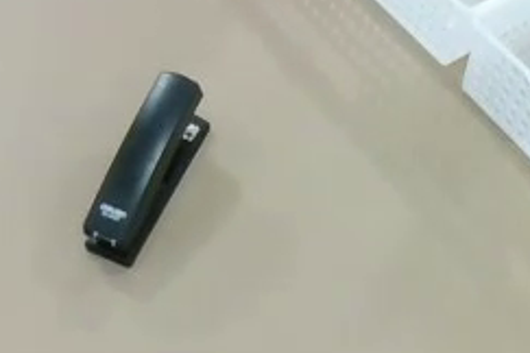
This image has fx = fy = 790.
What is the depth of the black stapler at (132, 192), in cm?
48.8
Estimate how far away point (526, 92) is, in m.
0.52
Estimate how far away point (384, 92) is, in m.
0.58
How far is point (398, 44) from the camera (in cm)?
60.3
